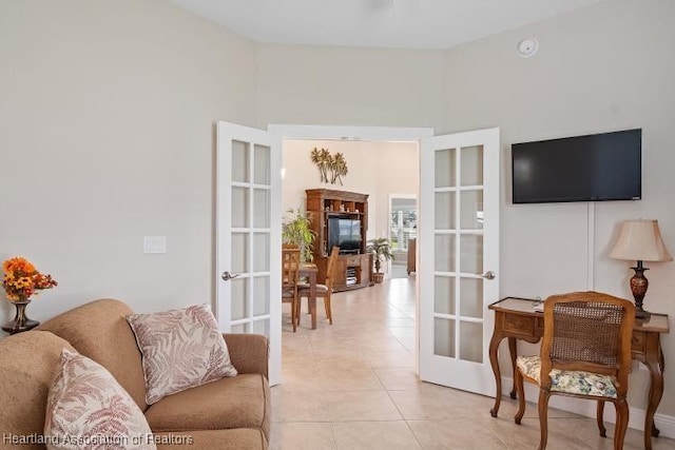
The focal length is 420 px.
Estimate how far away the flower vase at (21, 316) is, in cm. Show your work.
Edges: (2, 326), (38, 326)
Actual span: about 18.3 cm
Span in the image = 38 - 2 = 36 px
Depth = focal length * actual span / span in the image = 420 * 18.3 / 36 = 213.5 cm
